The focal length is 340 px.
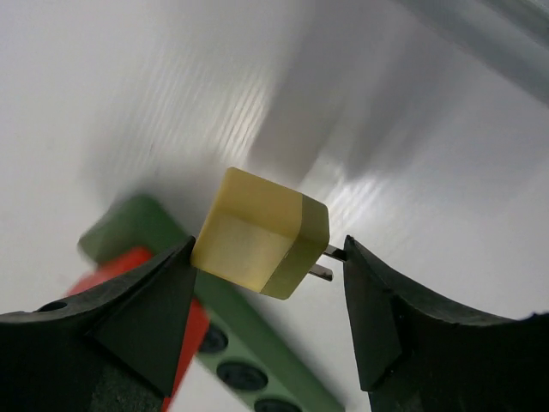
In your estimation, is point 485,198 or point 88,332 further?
point 485,198

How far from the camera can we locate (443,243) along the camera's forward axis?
0.176m

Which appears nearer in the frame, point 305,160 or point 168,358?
point 168,358

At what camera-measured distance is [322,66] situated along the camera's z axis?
0.141 m

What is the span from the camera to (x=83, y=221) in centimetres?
21.5

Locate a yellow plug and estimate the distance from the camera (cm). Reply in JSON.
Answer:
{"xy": [262, 232], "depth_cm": 11.9}

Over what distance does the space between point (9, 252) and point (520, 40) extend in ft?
1.079

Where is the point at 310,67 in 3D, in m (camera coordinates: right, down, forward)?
(0.012, -0.058, 0.142)

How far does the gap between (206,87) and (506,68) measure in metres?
0.125

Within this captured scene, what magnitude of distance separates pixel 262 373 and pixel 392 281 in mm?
161

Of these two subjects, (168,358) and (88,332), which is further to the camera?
(168,358)

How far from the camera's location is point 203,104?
0.522 ft

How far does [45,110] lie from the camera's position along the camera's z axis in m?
0.176

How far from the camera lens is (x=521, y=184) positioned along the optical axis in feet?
0.500

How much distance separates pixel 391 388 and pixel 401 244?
11.1 cm

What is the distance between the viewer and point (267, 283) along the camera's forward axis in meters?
0.132

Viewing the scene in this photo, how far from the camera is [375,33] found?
131mm

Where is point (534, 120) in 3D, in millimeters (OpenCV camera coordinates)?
(105, -35, 137)
